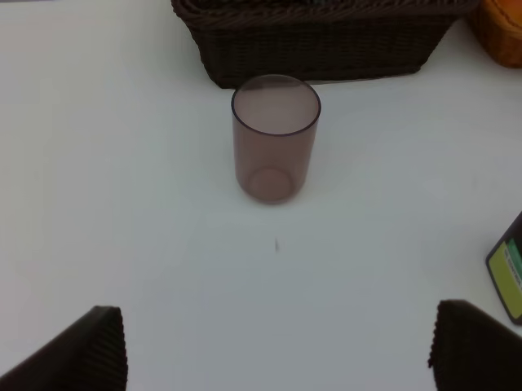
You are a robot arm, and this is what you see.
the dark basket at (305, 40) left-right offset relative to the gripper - Right by 37 mm.
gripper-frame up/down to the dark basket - Up by 29 mm.
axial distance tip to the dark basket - 394 mm.
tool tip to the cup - 293 mm.
